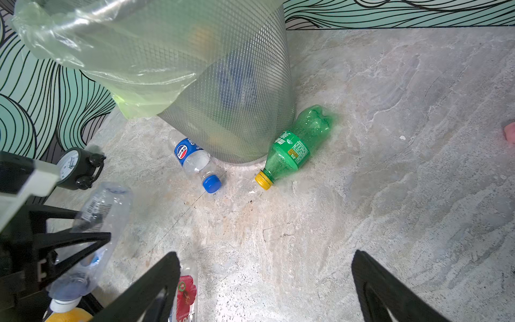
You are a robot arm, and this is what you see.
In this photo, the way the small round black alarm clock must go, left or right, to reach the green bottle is right.
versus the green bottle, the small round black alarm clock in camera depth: farther
